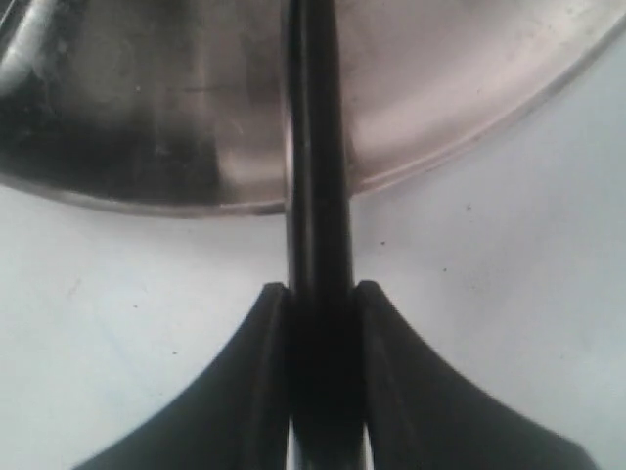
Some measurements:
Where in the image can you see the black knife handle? 315,176
